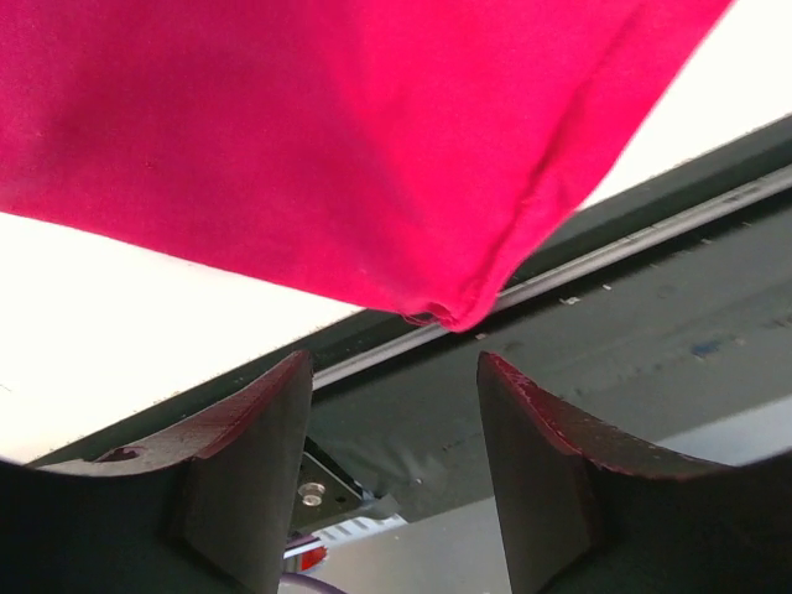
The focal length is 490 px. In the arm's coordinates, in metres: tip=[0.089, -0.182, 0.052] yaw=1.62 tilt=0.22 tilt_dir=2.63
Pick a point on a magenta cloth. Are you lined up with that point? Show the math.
Magenta cloth: at (373, 154)
Going straight down, the gripper lands at: (381, 281)
Error right in the image ≈ -0.002 m
Error up in the image ≈ 0.048 m
Image right, in the arm's axes = (cos(yaw), sin(yaw)) = (cos(1.62), sin(1.62)) = (-0.049, 0.999)
Image up, in the arm's axes = (-sin(yaw), cos(yaw)) = (-0.999, -0.049)
Move = error right × image right + error up × image up = -0.002 × (-0.049, 0.999) + 0.048 × (-0.999, -0.049) = (-0.048, -0.004) m
New position = tip + move = (0.089, -0.182) + (-0.048, -0.004) = (0.041, -0.186) m
Distance to move = √((-0.048)² + (-0.004)²) = 0.048 m
Lined up (within 0.02 m)? 0.048 ≥ 0.02, so no
